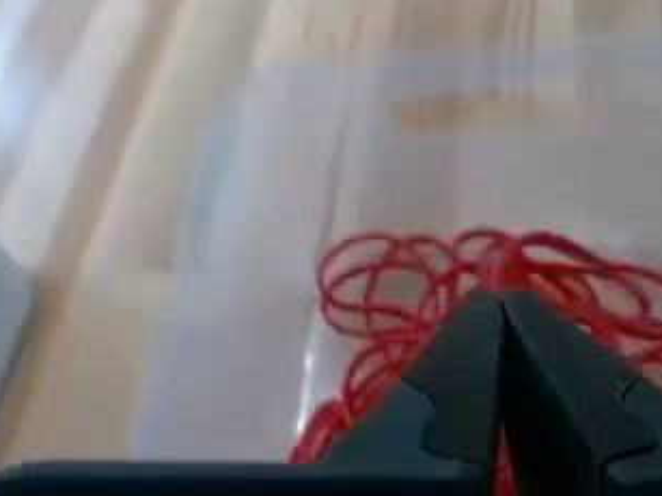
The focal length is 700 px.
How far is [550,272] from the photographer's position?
0.697ft

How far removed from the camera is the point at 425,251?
0.23m

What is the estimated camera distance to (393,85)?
277 millimetres

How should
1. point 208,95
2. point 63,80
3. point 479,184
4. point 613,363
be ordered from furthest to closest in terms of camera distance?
point 63,80, point 208,95, point 479,184, point 613,363

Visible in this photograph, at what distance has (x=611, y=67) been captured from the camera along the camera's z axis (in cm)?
25.5

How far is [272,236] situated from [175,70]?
0.10 m

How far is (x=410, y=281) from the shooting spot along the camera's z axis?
0.741 feet

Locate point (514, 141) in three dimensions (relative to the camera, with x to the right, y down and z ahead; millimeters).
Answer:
(67, -39, 249)

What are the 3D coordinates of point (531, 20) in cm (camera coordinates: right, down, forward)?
(8.3, -9.5, 27.7)

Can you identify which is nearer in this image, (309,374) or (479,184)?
(309,374)

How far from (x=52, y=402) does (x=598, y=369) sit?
0.21 m

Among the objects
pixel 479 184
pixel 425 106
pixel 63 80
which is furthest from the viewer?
pixel 63 80

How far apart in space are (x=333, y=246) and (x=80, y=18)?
0.19 meters

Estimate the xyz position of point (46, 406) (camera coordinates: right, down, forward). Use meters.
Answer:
(-0.089, 0.050, 0.242)

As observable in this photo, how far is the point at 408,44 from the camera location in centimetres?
28.7

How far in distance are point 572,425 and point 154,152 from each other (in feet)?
0.81

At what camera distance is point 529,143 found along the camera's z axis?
0.809ft

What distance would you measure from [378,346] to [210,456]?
0.06 m

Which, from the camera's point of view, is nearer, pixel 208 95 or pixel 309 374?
pixel 309 374

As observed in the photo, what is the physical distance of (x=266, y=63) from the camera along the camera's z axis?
30.0cm

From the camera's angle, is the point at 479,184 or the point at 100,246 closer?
the point at 479,184

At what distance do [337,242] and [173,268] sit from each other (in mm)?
59

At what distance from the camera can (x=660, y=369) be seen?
19.1cm
